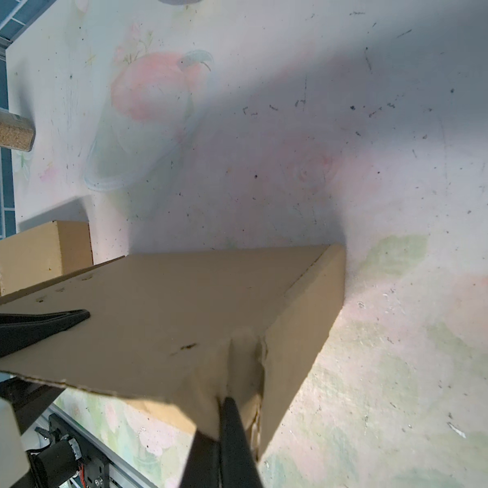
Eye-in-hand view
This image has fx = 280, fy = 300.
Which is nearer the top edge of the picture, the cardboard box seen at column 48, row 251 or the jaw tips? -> The cardboard box seen at column 48, row 251 is closer to the top edge than the jaw tips.
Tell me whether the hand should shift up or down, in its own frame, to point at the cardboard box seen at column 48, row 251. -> The gripper should go down.
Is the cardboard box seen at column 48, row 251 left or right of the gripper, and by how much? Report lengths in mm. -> 262 millimetres to the left, approximately.
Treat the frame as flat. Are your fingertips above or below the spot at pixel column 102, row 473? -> In the frame, the fingertips are above the spot at pixel column 102, row 473.
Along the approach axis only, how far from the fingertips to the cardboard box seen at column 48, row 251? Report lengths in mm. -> That'd be 333 millimetres.
